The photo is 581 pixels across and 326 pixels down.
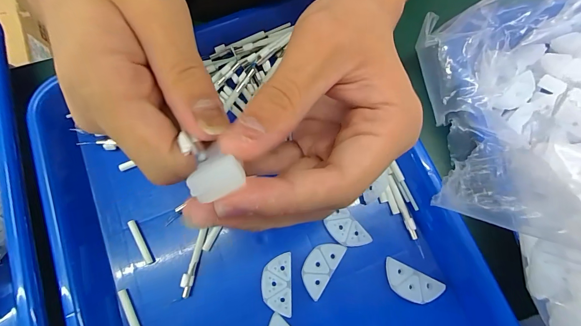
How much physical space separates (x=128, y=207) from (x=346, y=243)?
0.160 m

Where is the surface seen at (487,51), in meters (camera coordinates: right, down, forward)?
(0.133, -0.075, 0.211)

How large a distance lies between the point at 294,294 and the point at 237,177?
0.140m

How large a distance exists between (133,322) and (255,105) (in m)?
0.180

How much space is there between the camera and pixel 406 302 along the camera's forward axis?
8.03 inches

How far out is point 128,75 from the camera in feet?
0.384

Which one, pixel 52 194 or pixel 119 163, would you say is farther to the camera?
pixel 119 163

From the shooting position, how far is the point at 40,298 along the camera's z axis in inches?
7.33

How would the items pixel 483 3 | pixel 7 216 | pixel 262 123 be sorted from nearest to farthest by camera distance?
1. pixel 262 123
2. pixel 7 216
3. pixel 483 3

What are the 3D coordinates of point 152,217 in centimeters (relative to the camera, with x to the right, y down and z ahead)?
(-10.0, 4.0, 22.4)

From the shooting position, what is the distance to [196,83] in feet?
0.405

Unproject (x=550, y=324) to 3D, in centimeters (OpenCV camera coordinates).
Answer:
(14.2, 8.9, 17.2)

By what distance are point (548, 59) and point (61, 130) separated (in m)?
0.373

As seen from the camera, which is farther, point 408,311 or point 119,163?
point 119,163

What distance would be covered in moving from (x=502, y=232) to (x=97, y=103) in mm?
253

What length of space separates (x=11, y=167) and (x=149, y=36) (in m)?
0.162

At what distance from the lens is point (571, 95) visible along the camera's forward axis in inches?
8.97

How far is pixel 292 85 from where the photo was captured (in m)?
0.116

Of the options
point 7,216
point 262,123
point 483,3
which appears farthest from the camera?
point 483,3

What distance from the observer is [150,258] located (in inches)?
8.46

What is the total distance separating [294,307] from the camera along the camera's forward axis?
8.01 inches

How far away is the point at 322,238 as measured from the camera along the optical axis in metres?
0.217

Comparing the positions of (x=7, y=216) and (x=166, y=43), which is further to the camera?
(x=7, y=216)
